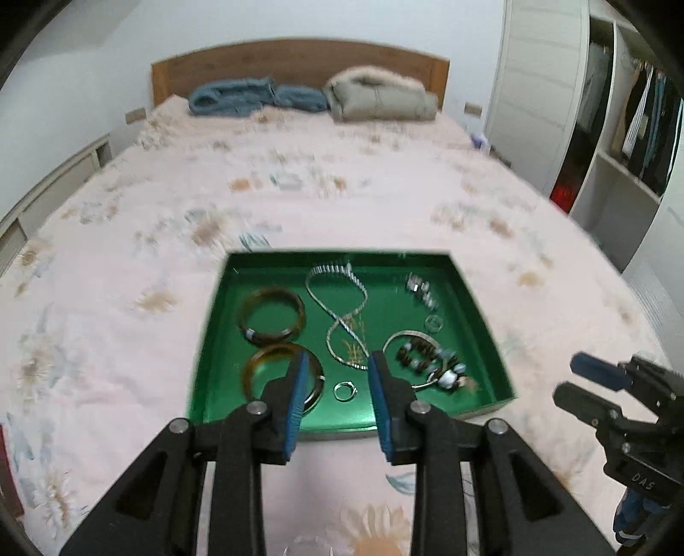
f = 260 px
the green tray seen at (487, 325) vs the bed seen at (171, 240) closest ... the green tray
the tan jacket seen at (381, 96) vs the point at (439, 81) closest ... the tan jacket seen at (381, 96)
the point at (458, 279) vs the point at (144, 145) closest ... the point at (458, 279)
